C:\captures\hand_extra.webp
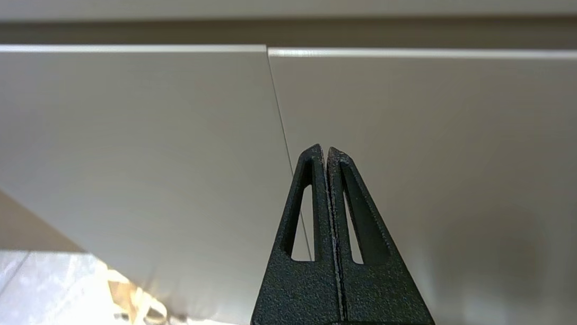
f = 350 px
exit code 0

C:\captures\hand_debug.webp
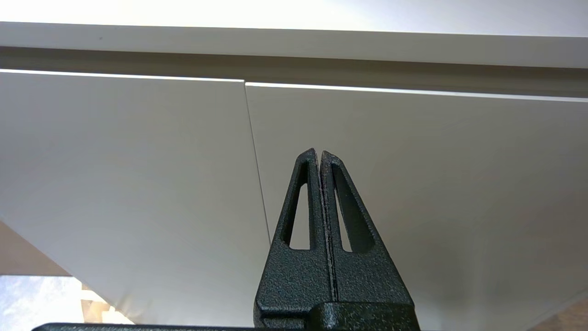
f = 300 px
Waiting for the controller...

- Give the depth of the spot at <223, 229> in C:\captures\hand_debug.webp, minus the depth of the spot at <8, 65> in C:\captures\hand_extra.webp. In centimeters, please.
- 13.1 centimeters.
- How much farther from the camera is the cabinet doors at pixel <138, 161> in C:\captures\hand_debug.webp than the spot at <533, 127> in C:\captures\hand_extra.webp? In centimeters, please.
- 11.5 centimeters.
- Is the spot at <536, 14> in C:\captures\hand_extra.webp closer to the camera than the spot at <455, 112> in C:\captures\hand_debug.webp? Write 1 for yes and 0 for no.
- 1
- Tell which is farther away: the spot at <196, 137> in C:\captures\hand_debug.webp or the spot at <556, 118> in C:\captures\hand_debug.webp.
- The spot at <196, 137> in C:\captures\hand_debug.webp.
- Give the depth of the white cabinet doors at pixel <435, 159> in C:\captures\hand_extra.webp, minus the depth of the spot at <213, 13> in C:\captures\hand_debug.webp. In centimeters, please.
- 5.6 centimeters.
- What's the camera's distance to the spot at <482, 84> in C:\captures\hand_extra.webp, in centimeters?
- 26.3 centimeters.
